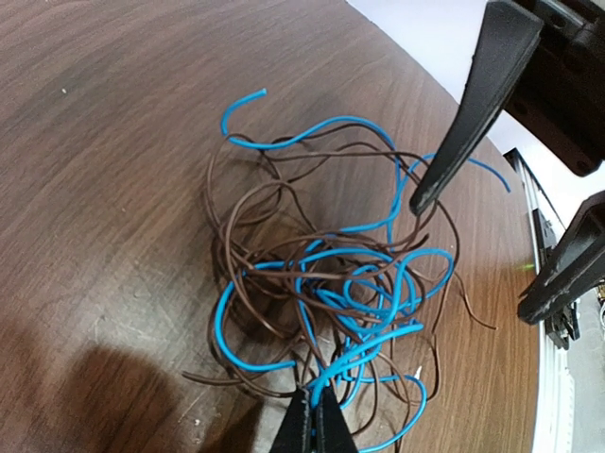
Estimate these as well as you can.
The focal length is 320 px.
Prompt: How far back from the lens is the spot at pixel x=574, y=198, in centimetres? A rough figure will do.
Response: 45 cm.

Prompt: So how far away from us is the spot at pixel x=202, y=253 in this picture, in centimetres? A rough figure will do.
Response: 12 cm.

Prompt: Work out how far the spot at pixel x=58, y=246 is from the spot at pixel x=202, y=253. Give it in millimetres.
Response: 55 mm.

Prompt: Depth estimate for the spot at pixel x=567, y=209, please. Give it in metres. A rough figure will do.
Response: 0.47 m.

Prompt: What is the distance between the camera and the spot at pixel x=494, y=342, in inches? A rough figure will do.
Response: 8 in.

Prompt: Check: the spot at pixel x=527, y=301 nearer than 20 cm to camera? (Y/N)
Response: Y.

